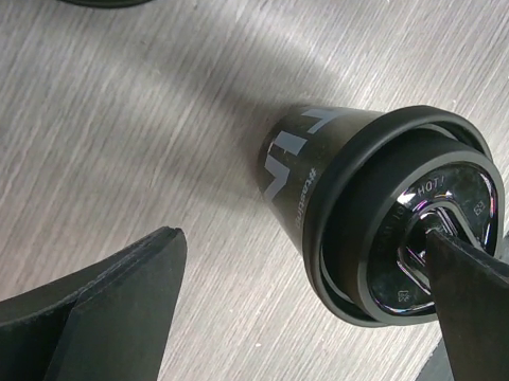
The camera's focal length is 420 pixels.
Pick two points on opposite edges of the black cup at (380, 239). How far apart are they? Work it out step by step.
Actual size ≈ 7.6 cm
Edges: (379, 113), (382, 325)
Size in pixels = √((382 − 379)² + (325 − 113)²) = 212 px
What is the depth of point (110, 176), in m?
0.19
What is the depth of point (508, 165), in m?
0.33
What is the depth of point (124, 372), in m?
0.10
